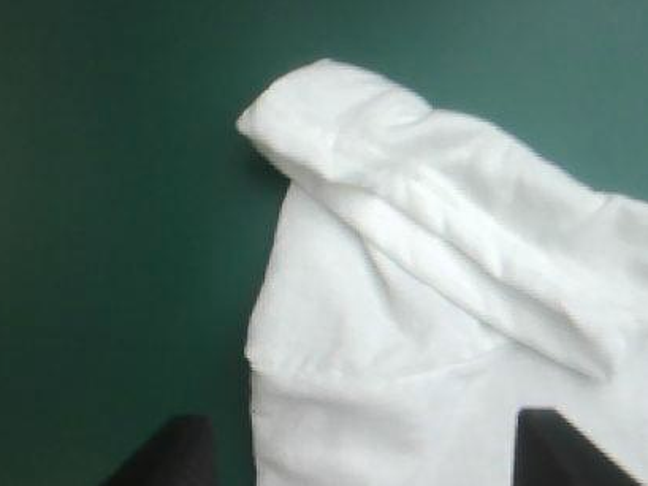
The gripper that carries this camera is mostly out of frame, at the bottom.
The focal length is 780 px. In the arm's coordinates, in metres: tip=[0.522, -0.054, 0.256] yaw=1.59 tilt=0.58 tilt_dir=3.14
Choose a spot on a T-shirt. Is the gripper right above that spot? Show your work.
T-shirt: pixel (453, 285)
Spot straight below the gripper: (360, 447)
Error right in the picture ≈ 0.035 m
Error up in the picture ≈ 0.055 m
Picture right, in the arm's axes = (cos(yaw), sin(yaw)) = (cos(1.59), sin(1.59)) = (-0.019, 1.000)
Picture up, in the arm's axes = (-sin(yaw), cos(yaw)) = (-1.000, -0.019)
Move = error right × picture right + error up × picture up = 0.035 × (-0.019, 1.000) + 0.055 × (-1.000, -0.019) = (-0.056, 0.034) m
New position = tip + move = (0.522, -0.054) + (-0.056, 0.034) = (0.466, -0.020) m
Distance to move = √((-0.056)² + 0.034²) = 0.066 m
Lined up (within 0.02 m)? 0.066 ≥ 0.02, so no
